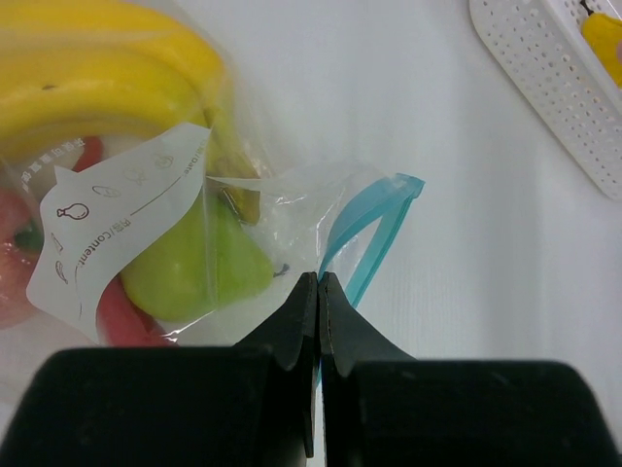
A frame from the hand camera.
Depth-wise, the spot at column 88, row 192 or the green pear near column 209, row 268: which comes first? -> spot at column 88, row 192
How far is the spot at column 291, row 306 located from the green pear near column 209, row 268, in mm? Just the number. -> 124
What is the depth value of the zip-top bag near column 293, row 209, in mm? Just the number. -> 266
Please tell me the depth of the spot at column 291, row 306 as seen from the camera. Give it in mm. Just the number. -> 106
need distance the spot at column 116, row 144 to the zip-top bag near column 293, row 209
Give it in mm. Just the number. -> 116
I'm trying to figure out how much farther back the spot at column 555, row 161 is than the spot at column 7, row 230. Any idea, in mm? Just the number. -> 207
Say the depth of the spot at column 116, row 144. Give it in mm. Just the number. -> 200
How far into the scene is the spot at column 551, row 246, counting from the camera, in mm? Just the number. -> 381
